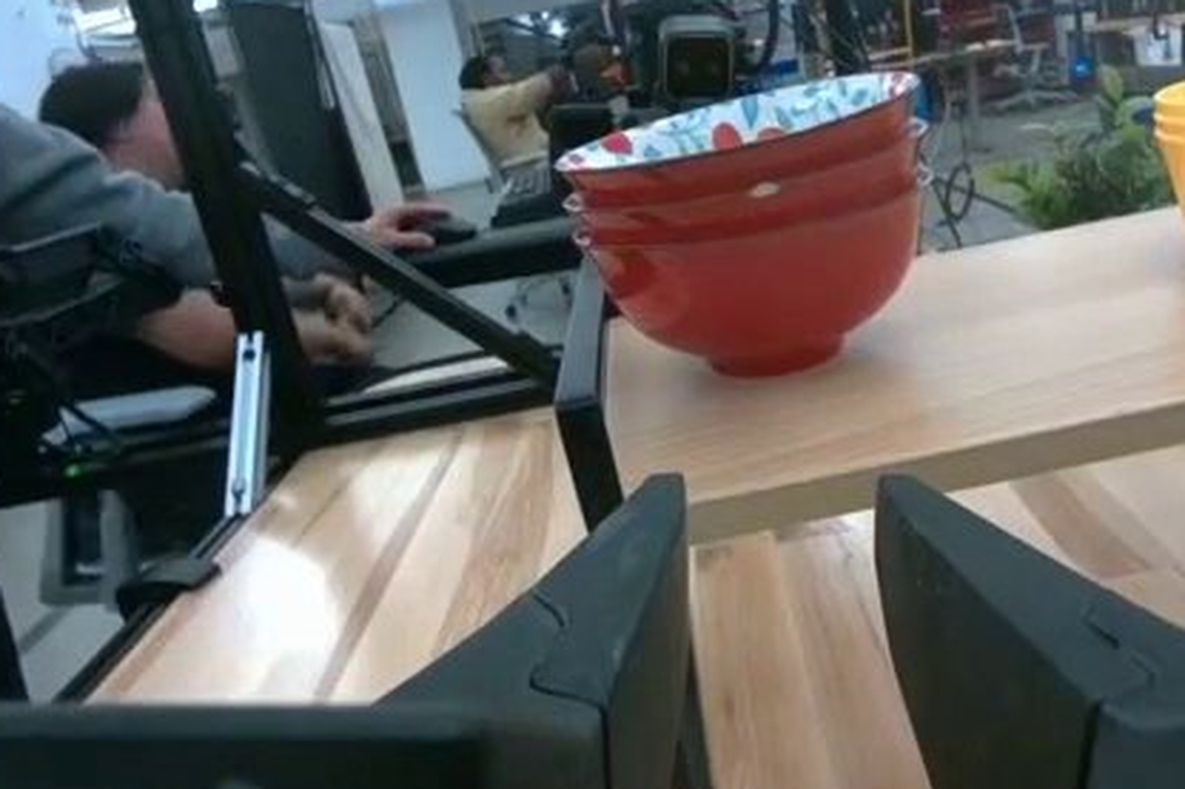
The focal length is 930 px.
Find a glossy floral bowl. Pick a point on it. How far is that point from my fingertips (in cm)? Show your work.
Where the fingertips would meet: pixel (781, 504), depth ≈ 10.9 cm
Glossy floral bowl: pixel (870, 180), depth ≈ 26.1 cm
Ahead = object depth − fingertip depth = 26.1 − 10.9 = 15.2 cm
Right of the fingertips ≈ 4.0 cm
Down from the fingertips ≈ -6.6 cm
Straight-line distance = √(ahead² + right² + down²) = √(15.2² + 4.0² + (-6.6)²) = 17.0 cm
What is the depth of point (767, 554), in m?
0.492
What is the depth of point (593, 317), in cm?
28.6
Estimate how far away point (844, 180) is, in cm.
25.7
